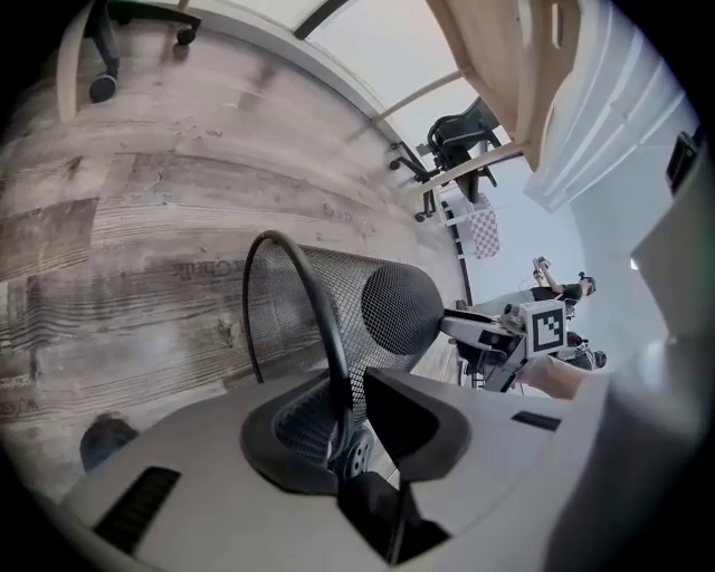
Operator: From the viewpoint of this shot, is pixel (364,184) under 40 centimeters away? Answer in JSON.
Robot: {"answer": false}
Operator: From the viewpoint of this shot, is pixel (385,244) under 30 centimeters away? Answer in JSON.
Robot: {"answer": false}
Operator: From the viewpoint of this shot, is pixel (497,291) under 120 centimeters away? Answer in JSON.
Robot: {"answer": false}
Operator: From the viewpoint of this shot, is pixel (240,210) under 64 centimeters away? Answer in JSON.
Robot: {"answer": true}
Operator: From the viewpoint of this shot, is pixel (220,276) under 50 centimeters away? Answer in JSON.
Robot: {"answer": true}
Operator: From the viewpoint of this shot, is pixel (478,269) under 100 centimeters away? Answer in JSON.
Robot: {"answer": false}
